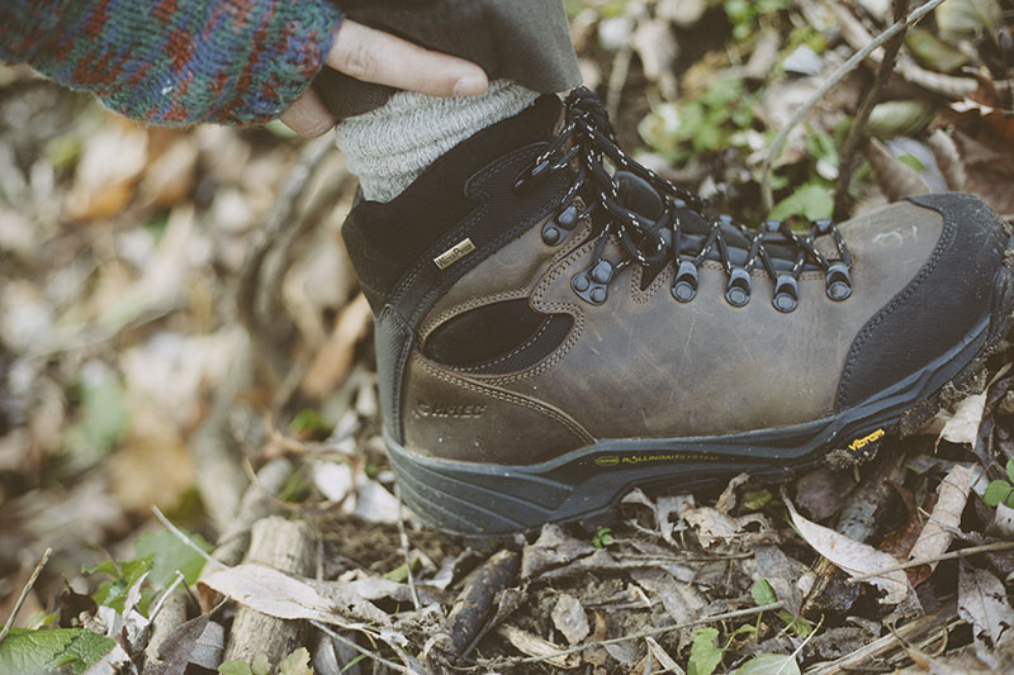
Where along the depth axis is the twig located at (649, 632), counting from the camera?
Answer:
0.396 meters
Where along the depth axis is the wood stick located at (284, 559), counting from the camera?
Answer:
0.462 meters
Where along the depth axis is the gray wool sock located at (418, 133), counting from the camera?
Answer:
0.379 meters
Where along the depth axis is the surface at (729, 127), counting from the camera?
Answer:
0.589 meters
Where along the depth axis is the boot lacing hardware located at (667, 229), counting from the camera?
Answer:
0.421 meters
